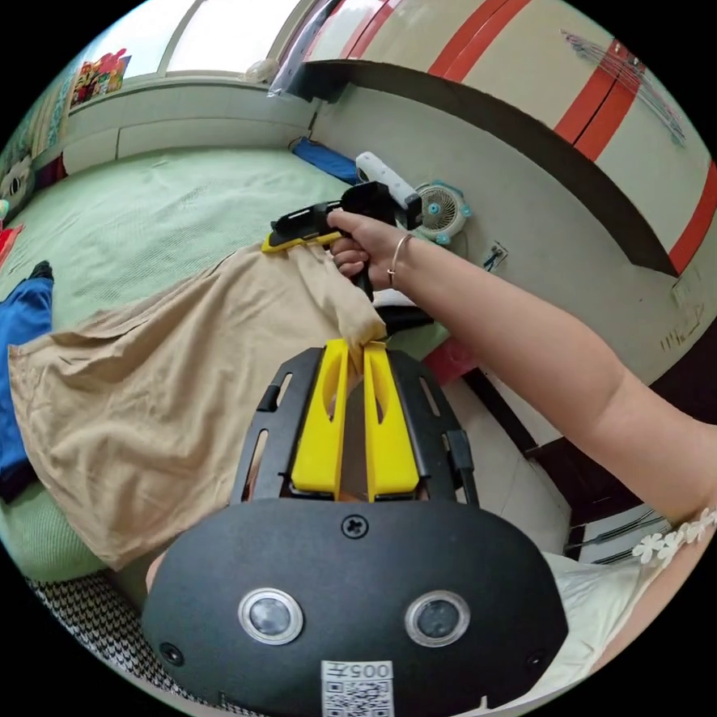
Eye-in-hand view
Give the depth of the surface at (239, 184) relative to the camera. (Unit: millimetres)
638
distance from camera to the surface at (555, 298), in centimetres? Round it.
83
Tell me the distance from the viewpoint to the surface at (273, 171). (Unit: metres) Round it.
0.82
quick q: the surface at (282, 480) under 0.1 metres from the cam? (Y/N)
Y.
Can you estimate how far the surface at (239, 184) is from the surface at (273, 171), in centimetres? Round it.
29
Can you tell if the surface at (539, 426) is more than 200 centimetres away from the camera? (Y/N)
N.
